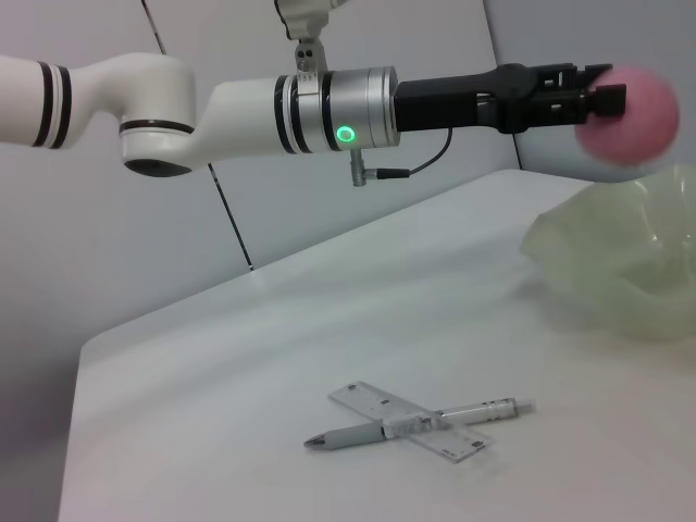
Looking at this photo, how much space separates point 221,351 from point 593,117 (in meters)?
0.395

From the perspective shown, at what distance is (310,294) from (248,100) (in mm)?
269

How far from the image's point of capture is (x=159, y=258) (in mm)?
825

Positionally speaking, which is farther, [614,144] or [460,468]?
[614,144]

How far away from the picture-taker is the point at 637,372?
0.412 meters

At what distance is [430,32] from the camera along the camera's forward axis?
0.860 m

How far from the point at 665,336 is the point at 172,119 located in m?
0.387

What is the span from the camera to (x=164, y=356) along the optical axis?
0.672 metres

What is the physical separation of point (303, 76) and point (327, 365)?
23.0 cm

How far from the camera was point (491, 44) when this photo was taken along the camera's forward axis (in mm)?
888

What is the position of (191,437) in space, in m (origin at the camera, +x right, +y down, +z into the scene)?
(-0.124, 0.133, 0.503)

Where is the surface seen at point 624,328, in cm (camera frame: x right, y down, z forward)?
(18.0, 4.4, 44.3)

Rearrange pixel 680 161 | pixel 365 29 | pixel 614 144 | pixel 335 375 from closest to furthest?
pixel 614 144 < pixel 335 375 < pixel 680 161 < pixel 365 29

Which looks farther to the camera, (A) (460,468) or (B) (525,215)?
(B) (525,215)

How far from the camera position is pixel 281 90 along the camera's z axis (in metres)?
0.489

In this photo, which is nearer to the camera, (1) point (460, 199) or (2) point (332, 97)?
(2) point (332, 97)

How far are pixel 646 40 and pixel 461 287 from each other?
0.962ft

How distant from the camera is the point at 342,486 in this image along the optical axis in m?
0.395

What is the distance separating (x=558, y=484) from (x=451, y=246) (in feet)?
1.299

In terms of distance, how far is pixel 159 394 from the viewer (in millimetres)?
592

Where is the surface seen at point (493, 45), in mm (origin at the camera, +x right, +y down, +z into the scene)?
(185, -292, 890)

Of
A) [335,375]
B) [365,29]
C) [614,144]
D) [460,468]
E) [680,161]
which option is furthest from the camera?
[365,29]

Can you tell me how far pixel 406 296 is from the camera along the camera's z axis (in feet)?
2.066
